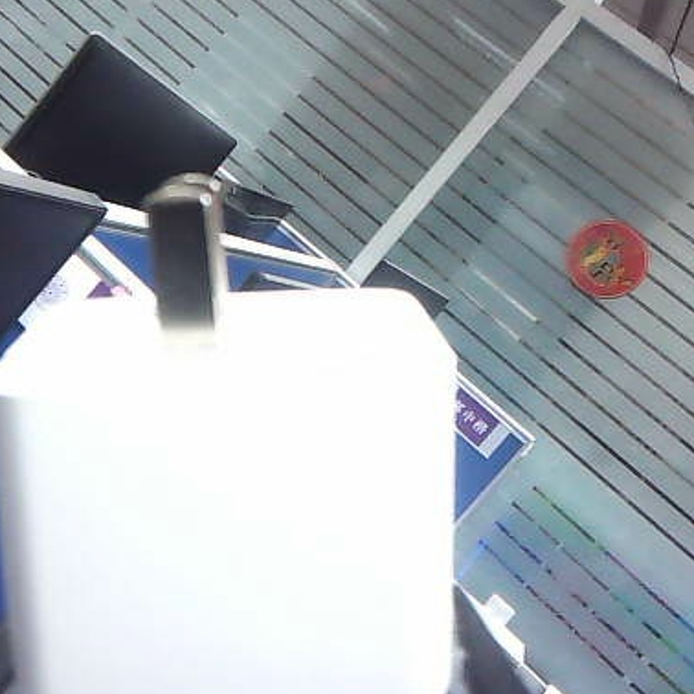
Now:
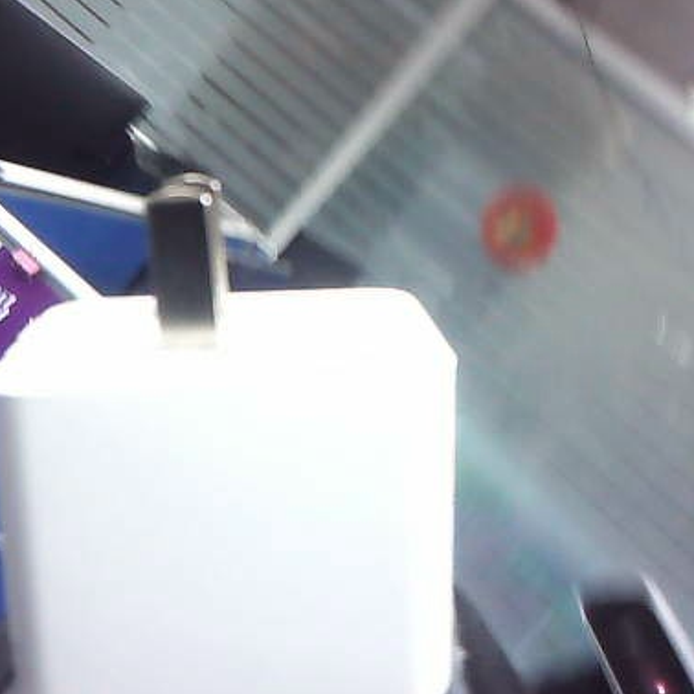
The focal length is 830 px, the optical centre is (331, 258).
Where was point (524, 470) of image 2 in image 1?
[614, 511]
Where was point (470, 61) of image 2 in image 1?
[551, 93]
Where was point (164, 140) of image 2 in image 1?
[246, 176]
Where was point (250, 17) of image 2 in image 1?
[331, 57]
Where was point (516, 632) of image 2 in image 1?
[608, 681]
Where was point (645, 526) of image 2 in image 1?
out of view
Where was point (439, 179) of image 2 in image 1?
[521, 211]
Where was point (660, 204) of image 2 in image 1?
out of view
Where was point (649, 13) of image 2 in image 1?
out of view
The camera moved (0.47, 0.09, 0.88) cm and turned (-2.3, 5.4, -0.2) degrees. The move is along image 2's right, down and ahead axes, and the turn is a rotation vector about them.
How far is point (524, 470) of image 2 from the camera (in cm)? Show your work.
In image 1: (614, 511)
Lens distortion: small
Without the rotation = (614, 511) rotated by (2.3, -5.4, 0.2) degrees = (526, 470)
Shift in x = 526 - 524 = 2 px, too small to triangulate
Depth by eye ~ 163.1 cm
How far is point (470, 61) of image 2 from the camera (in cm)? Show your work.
In image 1: (551, 93)
Lens distortion: small
Without the rotation = (551, 93) rotated by (2.3, -5.4, 0.2) degrees = (471, 62)
Shift in x = 471 - 470 = 1 px, too small to triangulate
Depth by eye ~ 175.9 cm
